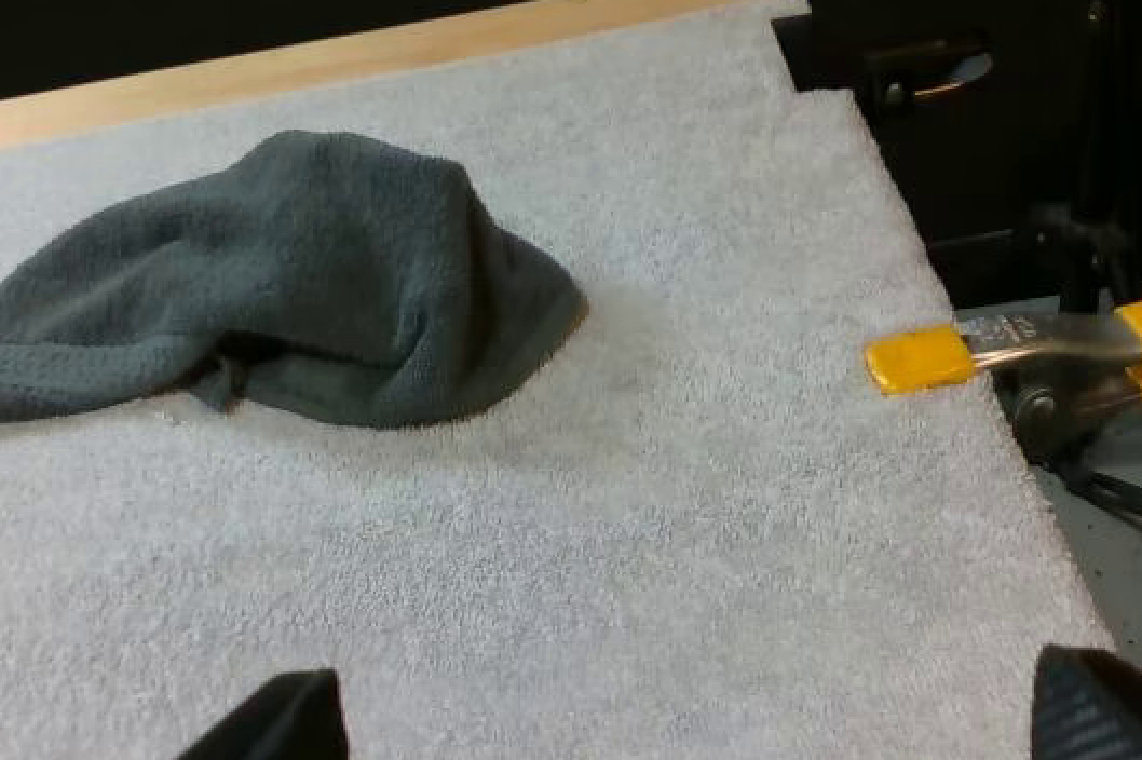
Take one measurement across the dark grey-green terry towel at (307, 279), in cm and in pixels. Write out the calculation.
Real size: about 22.1 cm
Edge pixels: (7, 279), (571, 279)
Size in the image = 571 - 7 = 564 px
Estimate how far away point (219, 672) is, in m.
0.392
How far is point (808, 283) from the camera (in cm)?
48.7
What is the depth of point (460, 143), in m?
0.569
